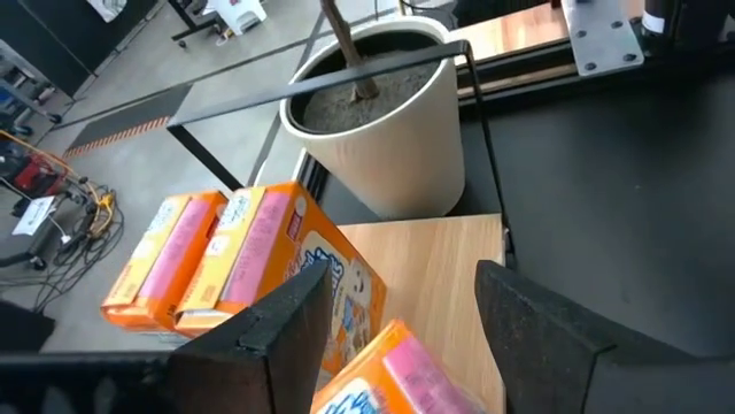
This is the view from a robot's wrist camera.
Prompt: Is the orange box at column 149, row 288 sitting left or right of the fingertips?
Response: Left.

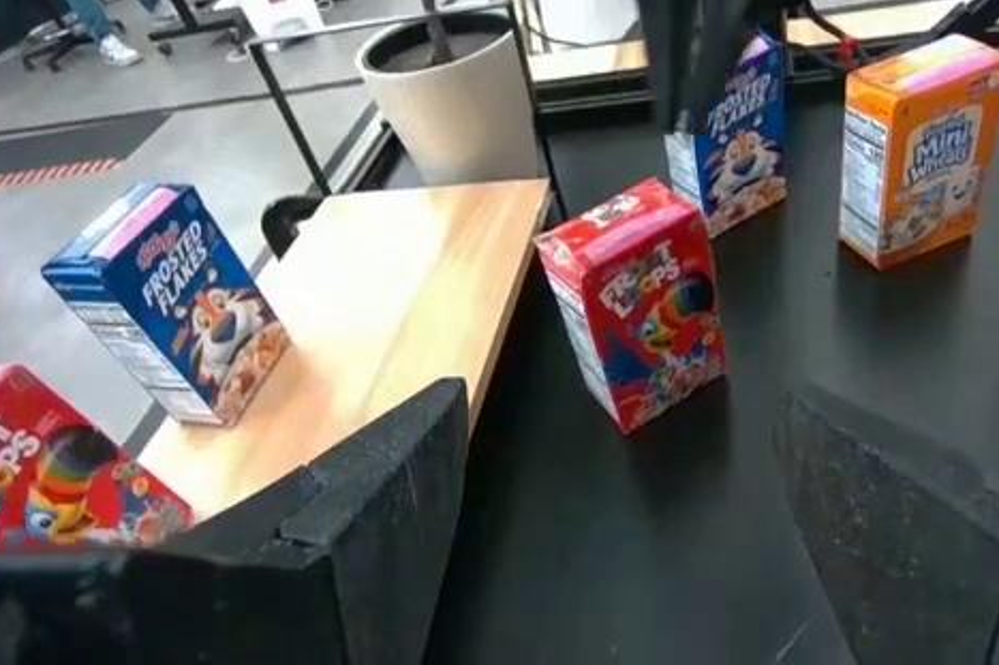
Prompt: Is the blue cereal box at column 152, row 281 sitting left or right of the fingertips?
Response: Left.

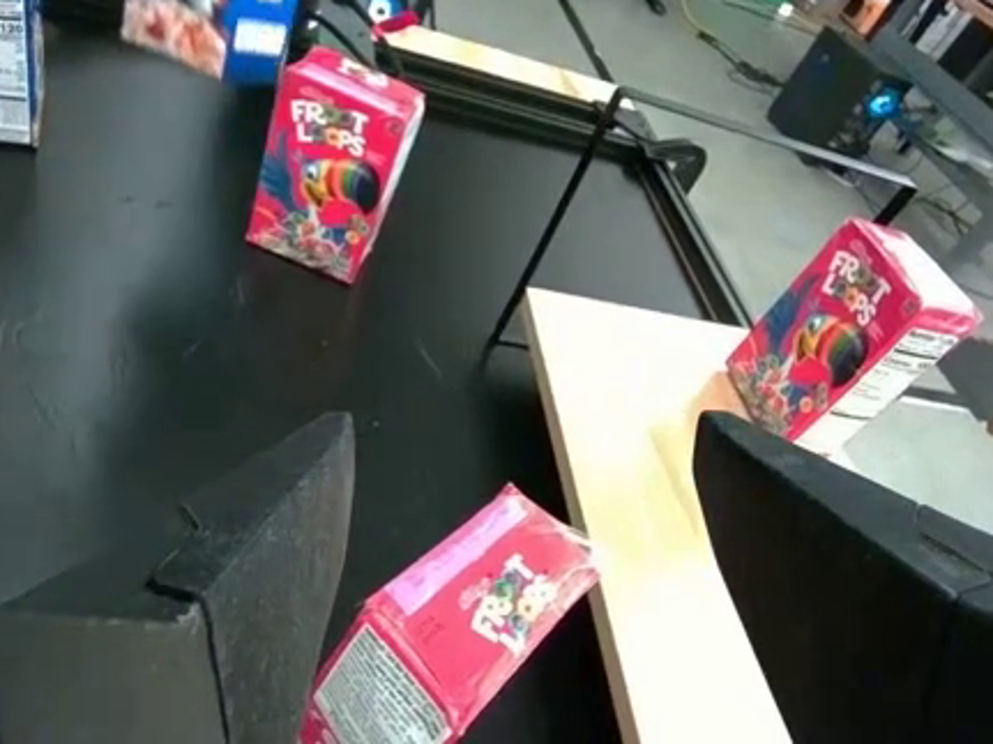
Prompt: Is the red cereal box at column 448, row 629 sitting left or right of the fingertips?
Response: Left.

